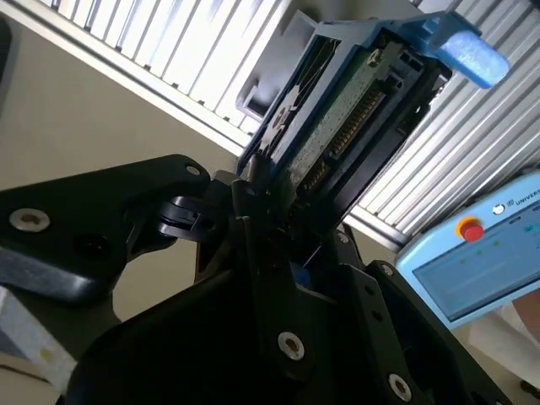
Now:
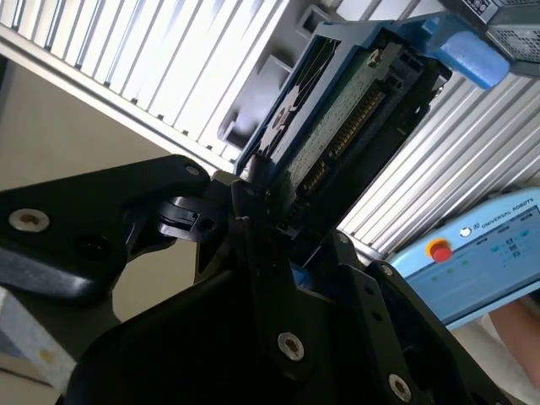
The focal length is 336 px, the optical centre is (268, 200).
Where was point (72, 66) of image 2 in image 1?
[82, 27]
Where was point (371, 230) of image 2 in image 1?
[394, 211]
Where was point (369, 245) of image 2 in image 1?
[393, 226]
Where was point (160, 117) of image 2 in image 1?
[175, 86]
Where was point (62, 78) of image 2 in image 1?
[69, 41]
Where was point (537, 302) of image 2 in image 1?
out of view
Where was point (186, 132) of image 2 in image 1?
[202, 102]
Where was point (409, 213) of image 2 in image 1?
[437, 191]
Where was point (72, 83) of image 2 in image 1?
[81, 47]
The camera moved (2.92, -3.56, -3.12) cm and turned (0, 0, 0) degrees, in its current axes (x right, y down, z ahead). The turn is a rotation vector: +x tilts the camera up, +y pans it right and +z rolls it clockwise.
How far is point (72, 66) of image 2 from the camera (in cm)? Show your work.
In image 1: (82, 27)
Lens distortion: small
Without the rotation = (82, 27) rotated by (0, 0, 0) degrees = (82, 27)
Parallax in y = 27 - 66 = -39 px
Pixels from centre = 27 - 200 = -173 px
Depth = (focal length * move down - pixels from centre * move ahead) / parallax = (336 * (-3.56) - (-173) * (-3.12)) / (-39) = (-1196.16 - 539.76) / (-39) = -1735.92 / (-39) = 44.5 cm
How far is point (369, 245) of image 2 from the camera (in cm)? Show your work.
In image 1: (393, 226)
Lens distortion: small
Without the rotation = (393, 226) rotated by (0, 0, 0) degrees = (393, 226)
Parallax in x = 393 - 369 = 24 px
Pixels from centre = 393 - 268 = 125 px
Depth = (focal length * move right - pixels from centre * move ahead) / parallax = (336 * 2.92 - 125 * (-3.12)) / 24 = (981.12 - (-390)) / 24 = 1371.12 / 24 = 57.1 cm
